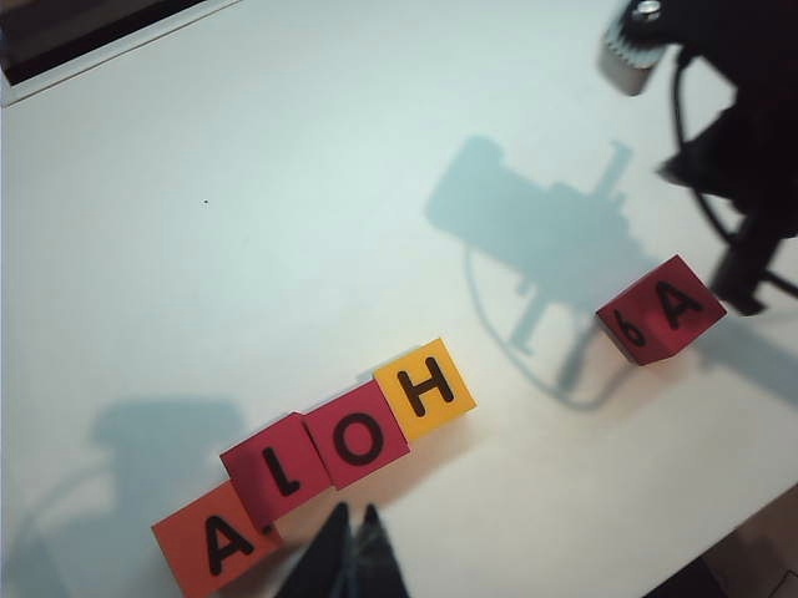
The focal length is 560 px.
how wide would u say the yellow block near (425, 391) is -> around 4.9 centimeters
